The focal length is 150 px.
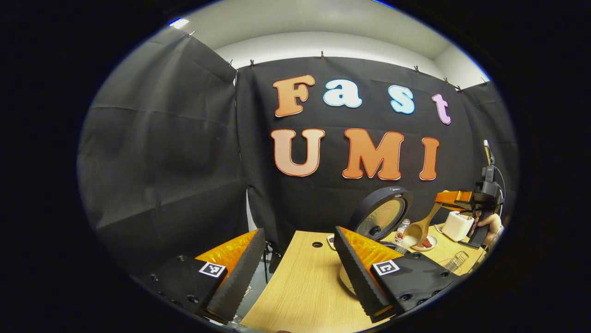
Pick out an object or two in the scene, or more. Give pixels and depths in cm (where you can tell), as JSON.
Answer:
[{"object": "plate", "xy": [427, 245]}, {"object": "cooker", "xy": [381, 215], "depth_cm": 38.4}, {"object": "desk", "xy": [300, 286]}, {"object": "glass", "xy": [456, 261]}, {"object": "spoon", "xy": [418, 229]}]

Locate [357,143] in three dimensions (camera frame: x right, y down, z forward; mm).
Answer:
(343, -158, 767)

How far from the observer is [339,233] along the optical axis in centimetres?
13.2

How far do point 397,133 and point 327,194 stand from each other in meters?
0.604

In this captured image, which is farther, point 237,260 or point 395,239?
point 395,239

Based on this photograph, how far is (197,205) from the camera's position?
1.742 ft

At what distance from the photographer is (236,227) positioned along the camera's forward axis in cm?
81.3

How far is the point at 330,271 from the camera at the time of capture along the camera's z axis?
46.5 cm

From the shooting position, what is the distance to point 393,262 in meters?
0.061

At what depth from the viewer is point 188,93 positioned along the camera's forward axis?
1.525 ft

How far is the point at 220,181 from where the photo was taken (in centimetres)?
72.4

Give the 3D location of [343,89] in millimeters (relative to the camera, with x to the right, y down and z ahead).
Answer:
(293, -542, 755)

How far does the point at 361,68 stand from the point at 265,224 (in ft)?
4.820

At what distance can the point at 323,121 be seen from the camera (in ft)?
2.644

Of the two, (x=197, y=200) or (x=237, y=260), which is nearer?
(x=237, y=260)

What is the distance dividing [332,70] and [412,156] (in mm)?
795

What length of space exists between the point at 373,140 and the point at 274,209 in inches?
34.07

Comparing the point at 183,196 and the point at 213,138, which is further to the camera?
the point at 213,138
